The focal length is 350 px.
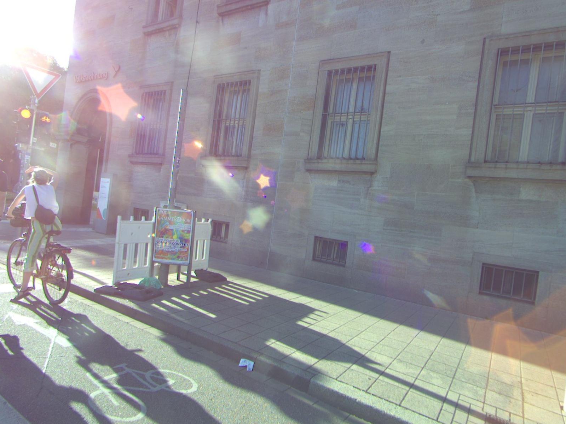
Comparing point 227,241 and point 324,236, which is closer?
point 324,236

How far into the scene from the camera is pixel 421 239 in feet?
21.2

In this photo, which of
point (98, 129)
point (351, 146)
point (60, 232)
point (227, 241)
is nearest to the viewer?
point (60, 232)

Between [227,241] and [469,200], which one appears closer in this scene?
[469,200]

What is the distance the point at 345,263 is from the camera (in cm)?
743

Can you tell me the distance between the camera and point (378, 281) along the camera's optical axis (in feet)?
22.5

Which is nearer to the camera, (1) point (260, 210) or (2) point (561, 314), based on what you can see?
(2) point (561, 314)

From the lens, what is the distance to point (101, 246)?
9.78m

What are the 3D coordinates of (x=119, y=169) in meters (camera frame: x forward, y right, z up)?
(12.10, -5.51, 1.38)

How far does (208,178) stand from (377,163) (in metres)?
4.79

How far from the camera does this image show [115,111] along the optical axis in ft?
40.8

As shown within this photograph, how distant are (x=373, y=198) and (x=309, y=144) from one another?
1984 mm

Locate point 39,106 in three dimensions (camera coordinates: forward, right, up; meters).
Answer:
(40.13, -26.76, 11.16)

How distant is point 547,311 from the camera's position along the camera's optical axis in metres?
5.29

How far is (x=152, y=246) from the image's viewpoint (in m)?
5.86

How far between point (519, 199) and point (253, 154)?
5.83 meters

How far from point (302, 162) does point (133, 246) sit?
408 centimetres

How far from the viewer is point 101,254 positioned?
28.3ft

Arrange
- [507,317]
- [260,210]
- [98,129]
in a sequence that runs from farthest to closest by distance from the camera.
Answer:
[98,129] > [260,210] > [507,317]

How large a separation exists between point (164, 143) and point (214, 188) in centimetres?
256

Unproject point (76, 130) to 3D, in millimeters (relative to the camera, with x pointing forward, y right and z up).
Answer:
(14197, -8081, 3076)

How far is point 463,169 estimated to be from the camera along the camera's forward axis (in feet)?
20.2

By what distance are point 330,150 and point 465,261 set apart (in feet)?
12.1
